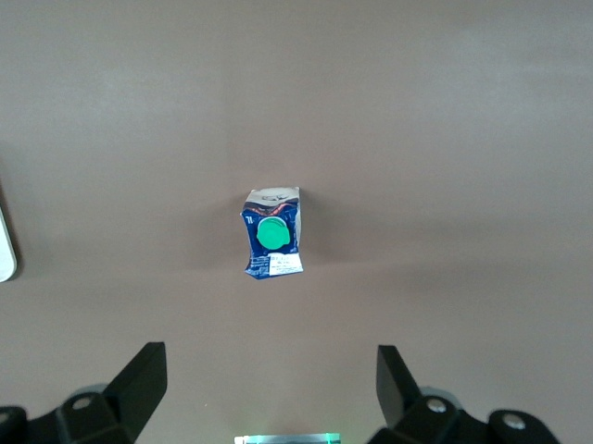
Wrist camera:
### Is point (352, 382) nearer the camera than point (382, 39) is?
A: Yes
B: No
B

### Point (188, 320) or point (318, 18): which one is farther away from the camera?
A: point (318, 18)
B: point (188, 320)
B

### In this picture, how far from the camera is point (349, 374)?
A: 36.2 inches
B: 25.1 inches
B

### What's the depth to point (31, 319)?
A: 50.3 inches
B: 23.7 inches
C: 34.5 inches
B

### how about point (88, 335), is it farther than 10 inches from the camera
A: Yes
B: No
A

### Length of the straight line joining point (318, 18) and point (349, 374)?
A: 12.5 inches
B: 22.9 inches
B

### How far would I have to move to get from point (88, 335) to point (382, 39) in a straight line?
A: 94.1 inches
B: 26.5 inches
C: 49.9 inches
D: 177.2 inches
B

